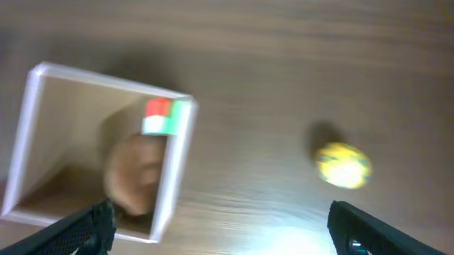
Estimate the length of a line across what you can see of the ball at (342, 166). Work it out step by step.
True span ≈ 6.3 cm
Edge pixels: (335, 185), (351, 146)
Span in the image = √((351 − 335)² + (185 − 146)²) = 42 px
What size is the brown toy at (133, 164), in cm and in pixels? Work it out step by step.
True span ≈ 10.7 cm
Edge pixels: (125, 210), (139, 134)
Span in the image = √((139 − 125)² + (210 − 134)²) = 77 px
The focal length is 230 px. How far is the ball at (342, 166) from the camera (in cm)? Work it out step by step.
Distance = focal length × true span / span in the image = 230 × 6.3 / 42 = 34.5 cm
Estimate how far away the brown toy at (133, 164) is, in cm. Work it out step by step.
Distance = focal length × true span / span in the image = 230 × 10.7 / 77 = 32.0 cm
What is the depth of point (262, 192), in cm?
38.7
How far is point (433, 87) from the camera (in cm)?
39.7
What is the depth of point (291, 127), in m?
0.39
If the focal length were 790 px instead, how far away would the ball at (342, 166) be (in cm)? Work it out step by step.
Distance = focal length × true span / span in the image = 790 × 6.3 / 42 = 118.5 cm
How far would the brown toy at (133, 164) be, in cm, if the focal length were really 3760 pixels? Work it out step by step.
Distance = focal length × true span / span in the image = 3760 × 10.7 / 77 = 522.5 cm
